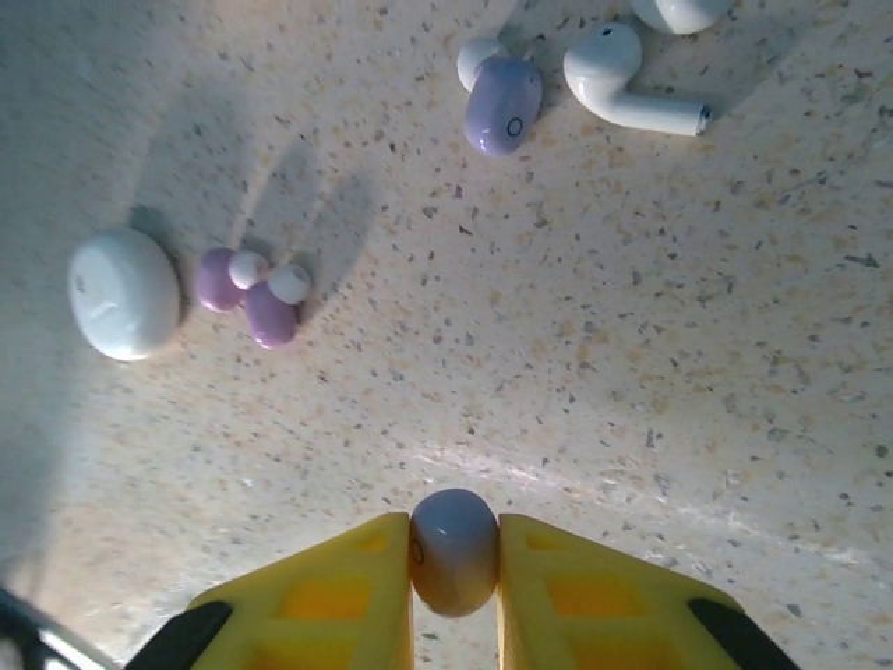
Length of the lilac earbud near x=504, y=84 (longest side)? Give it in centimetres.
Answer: roughly 2.5 centimetres
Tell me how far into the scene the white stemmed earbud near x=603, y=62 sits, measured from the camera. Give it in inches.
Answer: roughly 4.3 inches
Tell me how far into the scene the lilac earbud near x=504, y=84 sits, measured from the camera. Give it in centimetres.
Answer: roughly 11.8 centimetres
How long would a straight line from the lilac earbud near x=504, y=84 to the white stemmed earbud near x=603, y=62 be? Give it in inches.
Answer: roughly 0.8 inches
